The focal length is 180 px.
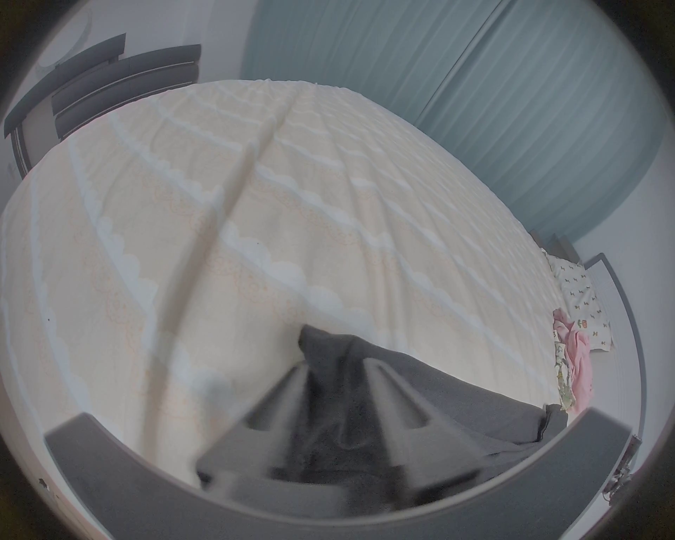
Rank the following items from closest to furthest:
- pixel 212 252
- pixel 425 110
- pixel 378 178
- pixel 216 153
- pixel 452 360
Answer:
pixel 212 252
pixel 452 360
pixel 216 153
pixel 378 178
pixel 425 110

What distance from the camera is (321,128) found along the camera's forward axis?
0.259m

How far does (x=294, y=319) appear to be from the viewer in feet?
0.341

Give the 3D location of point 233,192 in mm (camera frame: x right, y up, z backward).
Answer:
(-82, 62, -129)

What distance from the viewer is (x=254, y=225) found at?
124 mm

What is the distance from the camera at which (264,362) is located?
3.40 inches

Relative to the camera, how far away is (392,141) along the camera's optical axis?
378mm

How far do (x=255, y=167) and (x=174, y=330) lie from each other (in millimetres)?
155

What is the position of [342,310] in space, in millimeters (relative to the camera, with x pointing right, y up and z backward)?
(4, -26, -117)

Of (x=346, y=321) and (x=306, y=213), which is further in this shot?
(x=306, y=213)

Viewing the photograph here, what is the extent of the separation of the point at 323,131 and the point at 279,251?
254 mm

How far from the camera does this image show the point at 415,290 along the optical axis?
6.03 inches

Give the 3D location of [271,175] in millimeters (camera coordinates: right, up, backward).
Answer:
(-62, 90, -158)

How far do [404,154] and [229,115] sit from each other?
0.351 metres

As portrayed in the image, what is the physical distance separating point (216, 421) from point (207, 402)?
0.010m

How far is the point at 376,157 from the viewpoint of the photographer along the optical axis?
10.66 inches

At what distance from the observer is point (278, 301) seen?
0.347 feet

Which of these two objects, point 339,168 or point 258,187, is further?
point 339,168

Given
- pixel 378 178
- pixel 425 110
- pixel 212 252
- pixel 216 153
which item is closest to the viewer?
pixel 212 252

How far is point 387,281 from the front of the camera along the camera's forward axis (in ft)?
0.472

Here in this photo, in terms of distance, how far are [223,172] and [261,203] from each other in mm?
56

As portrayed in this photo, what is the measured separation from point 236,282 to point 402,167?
32.7cm

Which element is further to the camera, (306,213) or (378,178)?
(378,178)
